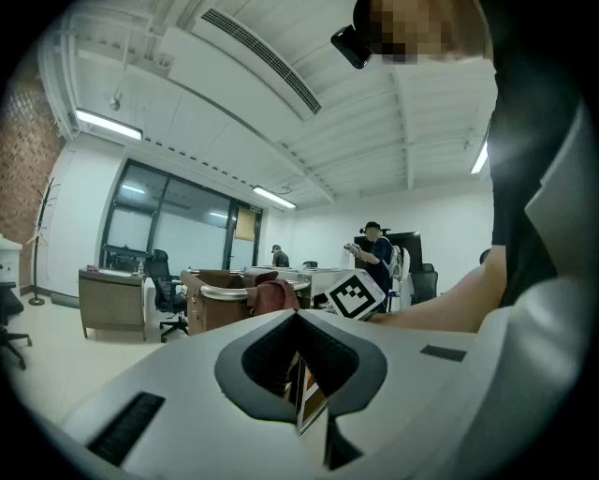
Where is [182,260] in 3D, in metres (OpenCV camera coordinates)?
(-2.403, 0.451, 2.446)

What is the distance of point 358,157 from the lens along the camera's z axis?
7.127ft

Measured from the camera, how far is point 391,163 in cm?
219.9

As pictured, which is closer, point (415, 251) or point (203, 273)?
point (203, 273)

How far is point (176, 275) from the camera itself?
2295 millimetres

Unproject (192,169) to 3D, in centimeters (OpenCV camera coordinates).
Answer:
(-215.3, -140.8, 230.1)

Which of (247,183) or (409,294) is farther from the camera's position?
(247,183)

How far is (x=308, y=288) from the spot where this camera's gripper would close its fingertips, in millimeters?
377

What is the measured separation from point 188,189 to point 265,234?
2.24 m

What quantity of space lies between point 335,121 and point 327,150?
1.962ft

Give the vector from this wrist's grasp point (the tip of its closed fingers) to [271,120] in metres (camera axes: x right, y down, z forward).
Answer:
(-0.303, -1.364, 1.176)

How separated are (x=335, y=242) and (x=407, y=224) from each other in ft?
5.75

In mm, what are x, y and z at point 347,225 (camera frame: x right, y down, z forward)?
(1233, -328, 3424)

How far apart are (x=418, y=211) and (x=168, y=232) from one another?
5305 mm

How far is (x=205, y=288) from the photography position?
26.3cm

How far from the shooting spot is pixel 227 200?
135.38 inches

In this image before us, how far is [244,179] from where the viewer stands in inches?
124.63

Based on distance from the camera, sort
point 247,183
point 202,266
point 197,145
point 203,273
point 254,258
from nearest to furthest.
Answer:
1. point 203,273
2. point 197,145
3. point 202,266
4. point 247,183
5. point 254,258

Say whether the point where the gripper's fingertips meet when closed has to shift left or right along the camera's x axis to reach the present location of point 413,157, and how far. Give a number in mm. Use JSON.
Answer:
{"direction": "right", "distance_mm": 1930}

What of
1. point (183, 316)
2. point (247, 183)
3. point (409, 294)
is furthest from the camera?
point (247, 183)

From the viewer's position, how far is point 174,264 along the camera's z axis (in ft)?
7.51

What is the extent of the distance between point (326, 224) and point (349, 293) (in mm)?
3648

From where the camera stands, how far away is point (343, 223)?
11.468 ft

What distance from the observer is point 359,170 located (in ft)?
8.46

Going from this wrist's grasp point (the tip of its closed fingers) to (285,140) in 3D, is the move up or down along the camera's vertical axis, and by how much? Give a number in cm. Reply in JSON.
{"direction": "up", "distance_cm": 163.3}

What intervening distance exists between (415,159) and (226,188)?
13.401 feet

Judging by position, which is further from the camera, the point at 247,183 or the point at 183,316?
the point at 247,183
